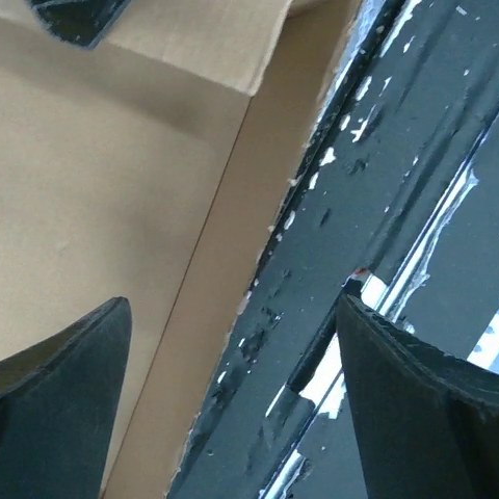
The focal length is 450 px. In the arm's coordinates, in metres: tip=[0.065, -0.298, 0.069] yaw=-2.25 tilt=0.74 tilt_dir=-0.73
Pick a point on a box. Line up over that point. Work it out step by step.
Box: at (33, 177)
Spot straight below the gripper: (231, 302)
Error right in the image ~ -0.084 m
Error up in the image ~ 0.044 m
Image right, in the arm's axes = (cos(yaw), sin(yaw)) = (cos(-2.25), sin(-2.25)) = (-0.628, -0.778)
Image up, in the arm's axes = (-sin(yaw), cos(yaw)) = (0.778, -0.628)
Move = error right * image right + error up * image up = -0.084 * (-0.628, -0.778) + 0.044 * (0.778, -0.628) = (0.087, 0.038) m
Goal = tip + move = (0.065, -0.298) + (0.087, 0.038) = (0.152, -0.260) m
Distance to move = sqrt(0.087**2 + 0.038**2) = 0.095 m
Lined up already (within 0.02 m)? 0.095 >= 0.02, so no
